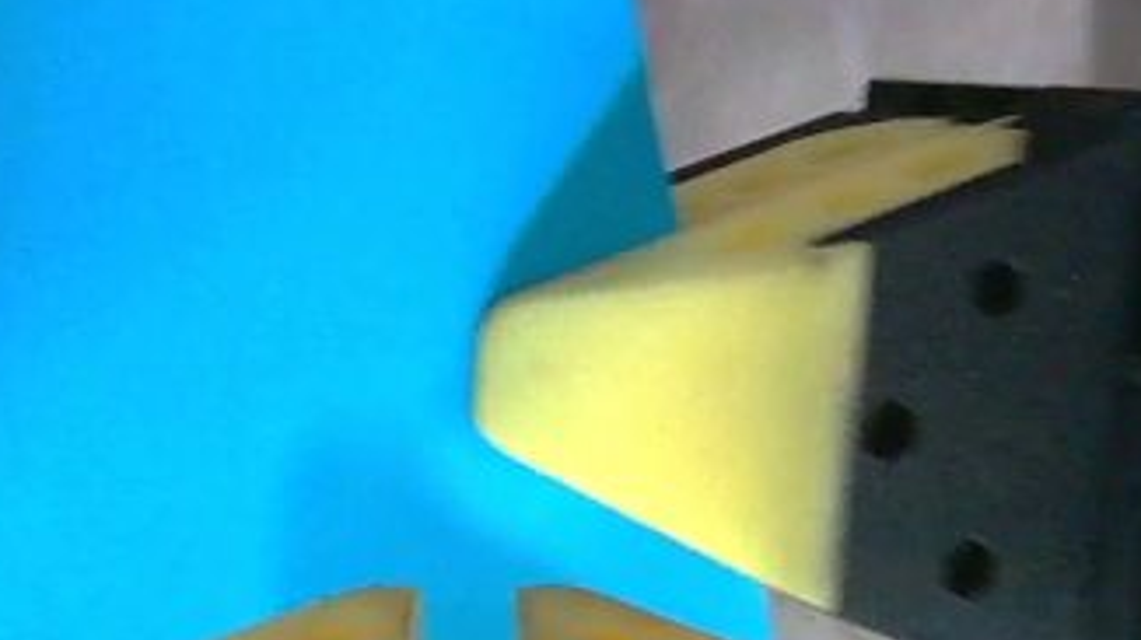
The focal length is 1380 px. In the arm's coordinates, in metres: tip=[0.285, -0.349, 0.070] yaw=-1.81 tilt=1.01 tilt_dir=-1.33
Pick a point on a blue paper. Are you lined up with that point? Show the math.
Blue paper: pixel (43, 278)
Spot straight below the gripper: (92, 450)
Gap right in the picture: about -0.004 m
Gap up in the picture: about 0.016 m
Picture right, in the arm's axes = (cos(yaw), sin(yaw)) = (cos(-1.81), sin(-1.81)) = (-0.237, -0.972)
Picture up, in the arm's axes = (-sin(yaw), cos(yaw)) = (0.972, -0.237)
Move = gap right * picture right + gap up * picture up = -0.004 * (-0.237, -0.972) + 0.016 * (0.972, -0.237) = (0.017, 0.000) m
Target = tip + move = (0.285, -0.349) + (0.017, 0.000) = (0.302, -0.349) m
Distance to move = sqrt(0.017^2 + 0.000^2) = 0.017 m
Lined up (within 0.02 m)? 0.017 < 0.02, so yes
